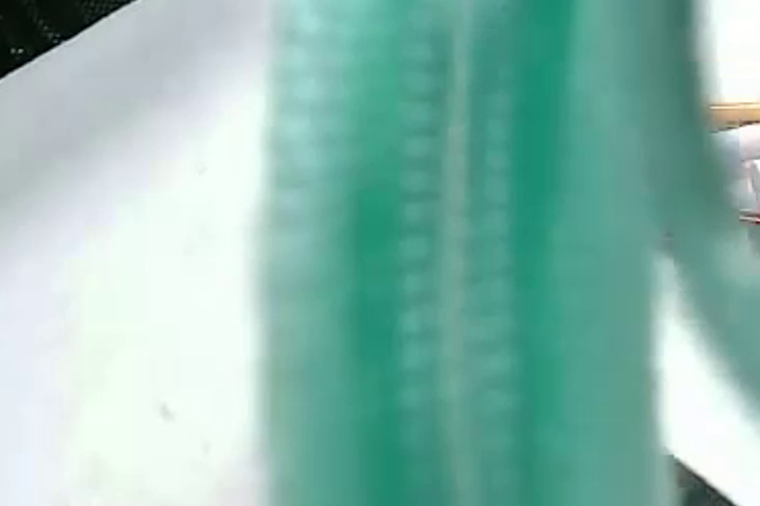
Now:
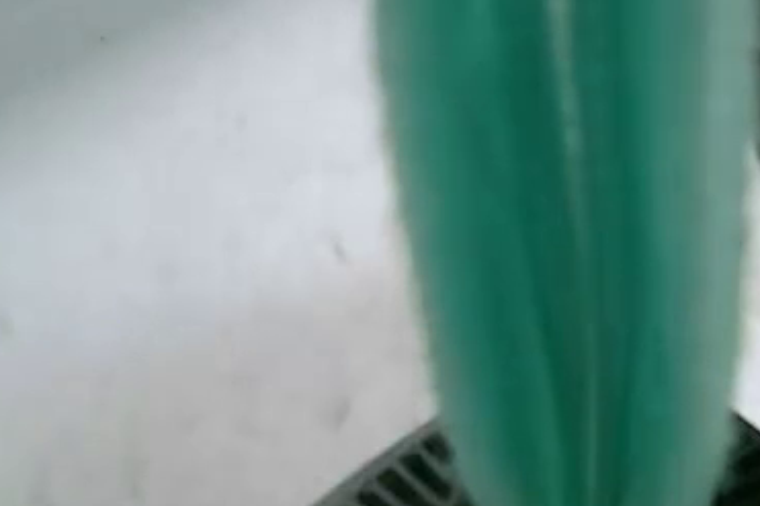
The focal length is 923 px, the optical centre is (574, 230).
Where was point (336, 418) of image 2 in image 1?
out of view
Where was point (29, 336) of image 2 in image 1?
out of view
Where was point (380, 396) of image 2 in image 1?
out of view
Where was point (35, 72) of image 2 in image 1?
out of view
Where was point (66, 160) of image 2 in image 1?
out of view
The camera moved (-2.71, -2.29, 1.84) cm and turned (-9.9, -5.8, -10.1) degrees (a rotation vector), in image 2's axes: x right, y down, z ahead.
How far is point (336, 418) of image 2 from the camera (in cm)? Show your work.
In image 1: out of view, so can't triangulate
Depth ≈ 26.0 cm
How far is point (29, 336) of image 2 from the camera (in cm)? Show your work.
In image 1: out of view, so can't triangulate
Depth ≈ 29.0 cm
